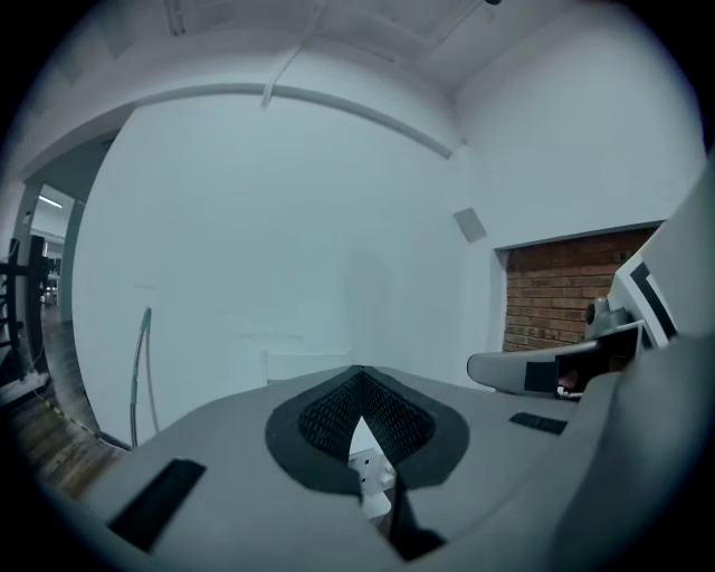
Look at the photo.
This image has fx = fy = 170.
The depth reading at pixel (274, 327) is 57.9 cm.
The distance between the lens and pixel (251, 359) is 53.9 cm.
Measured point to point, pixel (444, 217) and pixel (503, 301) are 68.0 cm apart.
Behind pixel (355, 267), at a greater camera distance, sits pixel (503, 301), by 21.2 cm.
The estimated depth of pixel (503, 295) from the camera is 91.7 cm.
